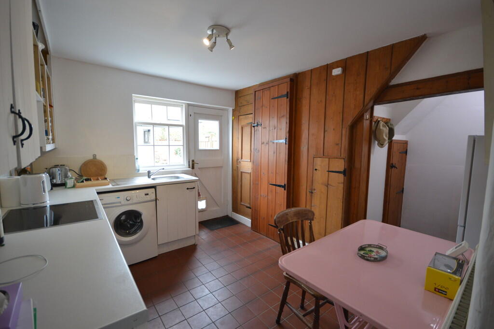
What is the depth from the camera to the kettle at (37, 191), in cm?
152.0
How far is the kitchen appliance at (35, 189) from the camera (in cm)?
152.0
